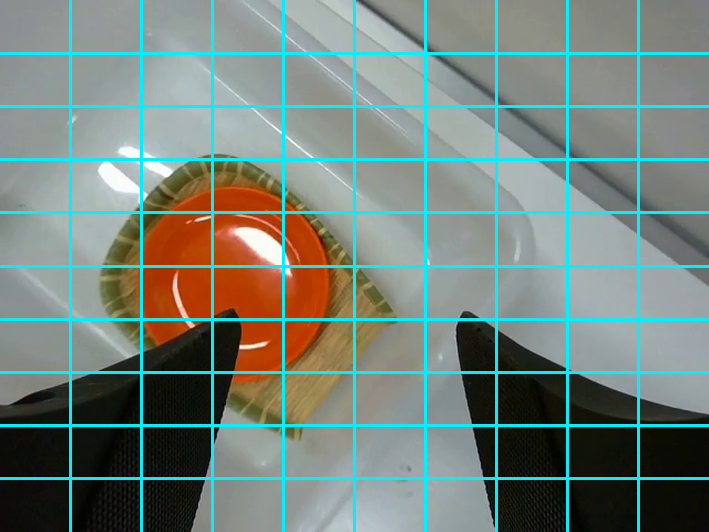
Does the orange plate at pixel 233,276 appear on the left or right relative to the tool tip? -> For alignment with the orange plate at pixel 233,276, the direction of travel is left.
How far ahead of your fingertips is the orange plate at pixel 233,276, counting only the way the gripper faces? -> Along the gripper's pointing direction, the orange plate at pixel 233,276 lies ahead of the fingertips by 131 millimeters.
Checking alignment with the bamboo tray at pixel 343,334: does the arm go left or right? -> To line up with the bamboo tray at pixel 343,334, the gripper must shift left.
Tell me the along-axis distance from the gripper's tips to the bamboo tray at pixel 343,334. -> The along-axis distance from the fingertips to the bamboo tray at pixel 343,334 works out to 97 millimeters.
